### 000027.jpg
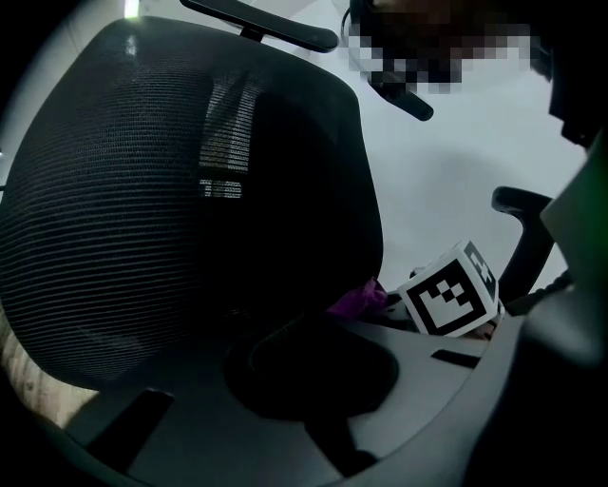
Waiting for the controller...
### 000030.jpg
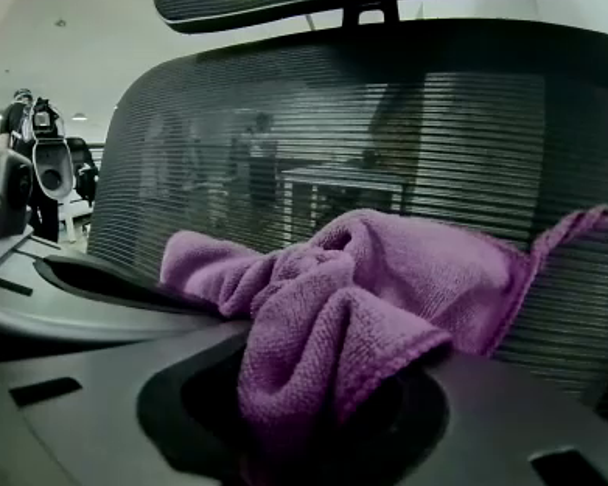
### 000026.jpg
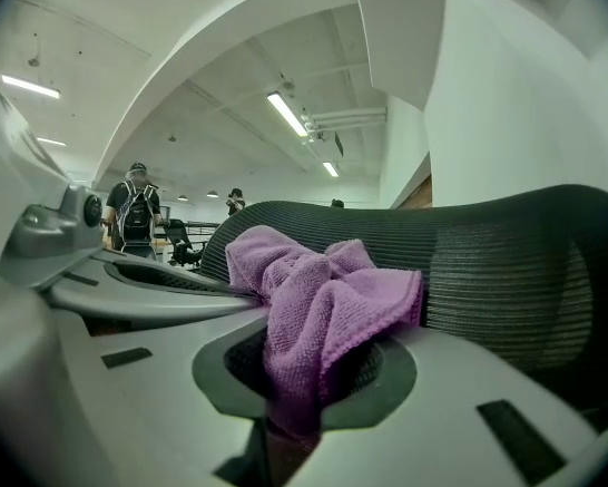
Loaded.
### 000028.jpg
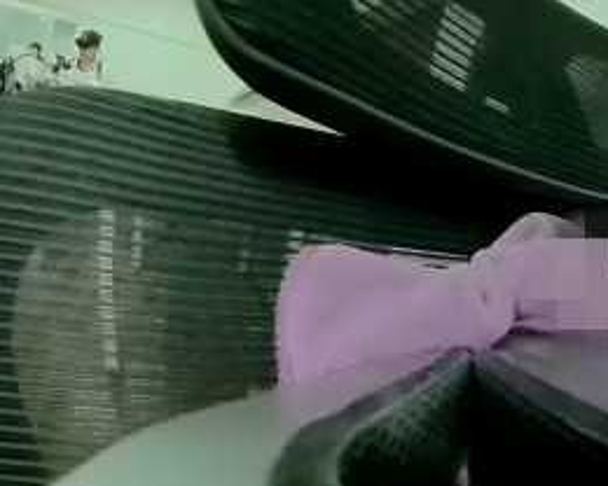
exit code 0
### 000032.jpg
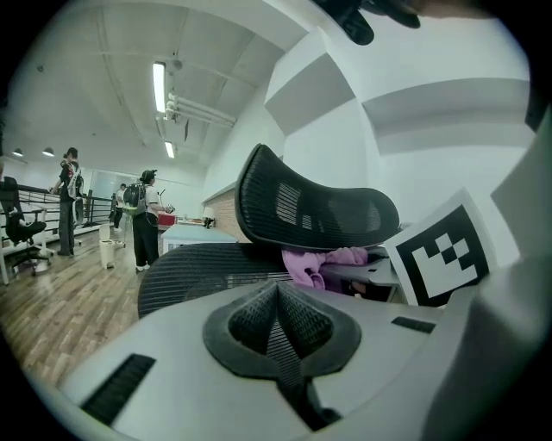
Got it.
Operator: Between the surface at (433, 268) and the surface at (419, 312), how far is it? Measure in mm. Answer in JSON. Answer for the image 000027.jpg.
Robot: {"value_mm": 36}
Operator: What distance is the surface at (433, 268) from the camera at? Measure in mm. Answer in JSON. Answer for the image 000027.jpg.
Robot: {"value_mm": 86}
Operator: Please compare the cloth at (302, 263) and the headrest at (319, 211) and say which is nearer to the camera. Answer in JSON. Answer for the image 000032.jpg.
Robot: {"value": "cloth"}
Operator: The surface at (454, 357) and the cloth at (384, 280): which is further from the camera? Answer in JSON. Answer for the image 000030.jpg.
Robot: {"value": "cloth at (384, 280)"}
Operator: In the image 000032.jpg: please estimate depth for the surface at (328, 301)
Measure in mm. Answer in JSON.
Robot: {"value_mm": 66}
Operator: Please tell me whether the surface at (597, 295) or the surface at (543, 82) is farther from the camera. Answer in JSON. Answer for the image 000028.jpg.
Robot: {"value": "surface at (543, 82)"}
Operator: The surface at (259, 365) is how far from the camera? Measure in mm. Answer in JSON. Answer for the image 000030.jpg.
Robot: {"value_mm": 81}
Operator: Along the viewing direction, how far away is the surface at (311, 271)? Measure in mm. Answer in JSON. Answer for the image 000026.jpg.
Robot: {"value_mm": 90}
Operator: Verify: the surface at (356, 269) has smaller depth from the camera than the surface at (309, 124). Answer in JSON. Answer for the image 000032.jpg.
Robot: {"value": true}
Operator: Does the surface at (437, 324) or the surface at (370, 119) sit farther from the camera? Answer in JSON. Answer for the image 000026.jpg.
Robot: {"value": "surface at (370, 119)"}
